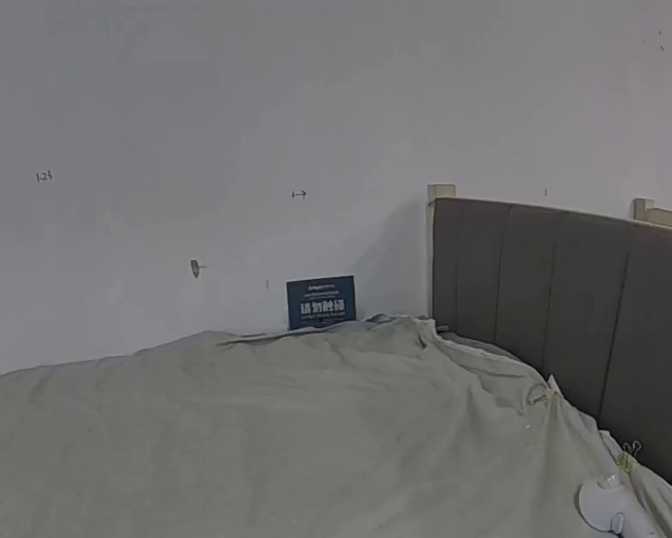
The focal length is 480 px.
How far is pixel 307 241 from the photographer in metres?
1.234

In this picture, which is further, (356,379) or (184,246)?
(184,246)

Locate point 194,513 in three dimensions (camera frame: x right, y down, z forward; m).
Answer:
(-0.155, 0.275, 0.481)

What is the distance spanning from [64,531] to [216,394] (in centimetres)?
39.5

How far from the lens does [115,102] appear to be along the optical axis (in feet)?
3.472

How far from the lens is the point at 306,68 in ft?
3.842

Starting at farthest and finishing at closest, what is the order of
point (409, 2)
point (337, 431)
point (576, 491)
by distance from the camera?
point (409, 2) → point (337, 431) → point (576, 491)

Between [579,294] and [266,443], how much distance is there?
1.683ft

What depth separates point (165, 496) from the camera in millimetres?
507

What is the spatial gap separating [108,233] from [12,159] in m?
0.317

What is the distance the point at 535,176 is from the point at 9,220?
1.430 m

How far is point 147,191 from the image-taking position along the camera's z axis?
3.641ft

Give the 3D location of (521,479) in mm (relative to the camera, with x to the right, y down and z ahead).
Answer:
(237, 238, 534)

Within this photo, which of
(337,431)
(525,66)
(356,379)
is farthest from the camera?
(525,66)

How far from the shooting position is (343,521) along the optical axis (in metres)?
0.474

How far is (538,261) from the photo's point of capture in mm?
793

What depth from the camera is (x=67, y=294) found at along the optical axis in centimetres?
108.2

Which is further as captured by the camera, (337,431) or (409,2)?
(409,2)

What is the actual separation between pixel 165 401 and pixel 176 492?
0.289m

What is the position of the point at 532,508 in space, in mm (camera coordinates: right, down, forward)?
(236, 251, 483)

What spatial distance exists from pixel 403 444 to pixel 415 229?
0.772 meters

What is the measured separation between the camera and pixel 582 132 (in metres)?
1.414

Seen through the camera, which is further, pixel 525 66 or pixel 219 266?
pixel 525 66
